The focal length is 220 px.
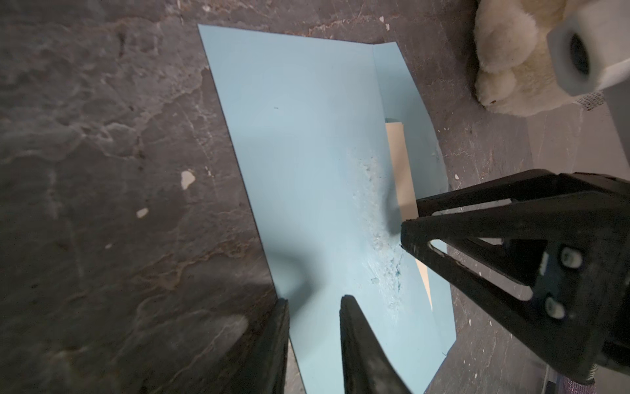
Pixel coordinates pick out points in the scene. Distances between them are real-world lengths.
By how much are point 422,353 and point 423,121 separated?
0.17 meters

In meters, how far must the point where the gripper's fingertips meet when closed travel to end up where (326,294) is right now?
0.02

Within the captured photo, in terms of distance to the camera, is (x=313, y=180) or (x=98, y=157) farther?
(x=313, y=180)

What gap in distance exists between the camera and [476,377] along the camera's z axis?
0.689 ft

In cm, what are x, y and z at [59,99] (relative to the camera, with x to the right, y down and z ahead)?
(-7.3, -2.3, 6.2)

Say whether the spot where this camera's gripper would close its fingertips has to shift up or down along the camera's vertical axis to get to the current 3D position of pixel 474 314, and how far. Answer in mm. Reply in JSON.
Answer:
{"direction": "down", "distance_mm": 68}

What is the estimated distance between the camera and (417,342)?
155 mm

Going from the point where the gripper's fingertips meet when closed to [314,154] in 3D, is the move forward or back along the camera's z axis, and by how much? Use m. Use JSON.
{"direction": "forward", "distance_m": 0.020}

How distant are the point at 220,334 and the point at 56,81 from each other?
0.295 ft

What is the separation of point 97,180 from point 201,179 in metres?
0.03

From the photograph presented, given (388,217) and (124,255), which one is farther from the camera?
(388,217)

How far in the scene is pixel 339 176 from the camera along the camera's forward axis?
0.12 meters

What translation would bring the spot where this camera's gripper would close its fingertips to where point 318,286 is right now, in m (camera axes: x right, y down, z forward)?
(0.003, -0.005, 0.015)

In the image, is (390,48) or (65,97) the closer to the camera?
(65,97)

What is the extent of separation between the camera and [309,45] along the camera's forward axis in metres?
0.12

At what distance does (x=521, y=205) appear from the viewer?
93 millimetres

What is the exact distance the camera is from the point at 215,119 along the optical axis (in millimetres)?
87

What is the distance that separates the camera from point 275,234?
0.321 ft

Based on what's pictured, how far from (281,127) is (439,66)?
19.8 cm

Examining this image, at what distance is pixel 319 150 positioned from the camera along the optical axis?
0.380 feet

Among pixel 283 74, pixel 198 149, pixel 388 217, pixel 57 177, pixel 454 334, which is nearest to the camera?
pixel 57 177

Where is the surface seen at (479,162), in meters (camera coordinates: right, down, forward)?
(0.198, -0.027, 0.263)

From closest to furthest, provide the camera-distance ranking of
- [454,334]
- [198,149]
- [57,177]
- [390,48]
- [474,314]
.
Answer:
[57,177]
[198,149]
[390,48]
[454,334]
[474,314]

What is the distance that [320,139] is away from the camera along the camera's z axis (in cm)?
11.7

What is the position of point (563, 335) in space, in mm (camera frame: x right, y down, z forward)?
(98, 54, 86)

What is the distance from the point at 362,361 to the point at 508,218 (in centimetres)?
8.2

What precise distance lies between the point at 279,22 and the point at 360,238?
0.12m
